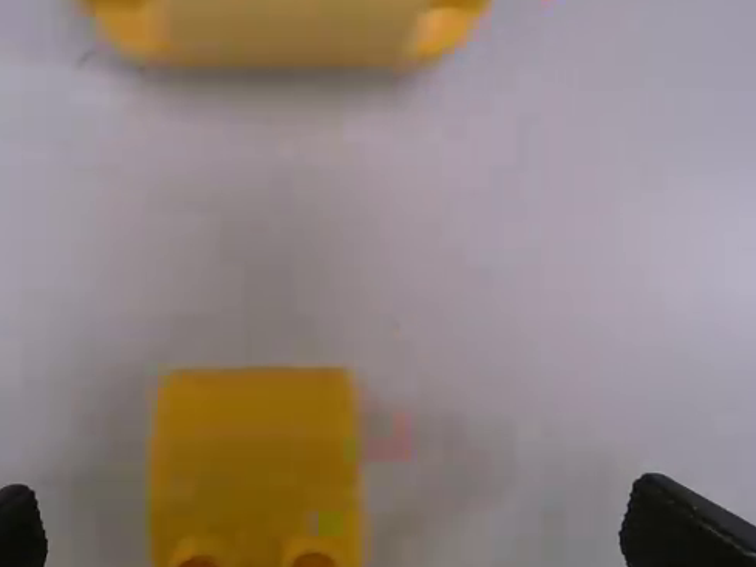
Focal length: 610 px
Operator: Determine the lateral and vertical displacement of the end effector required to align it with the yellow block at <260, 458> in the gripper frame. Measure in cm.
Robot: 1.0 centimetres to the left; 1.5 centimetres up.
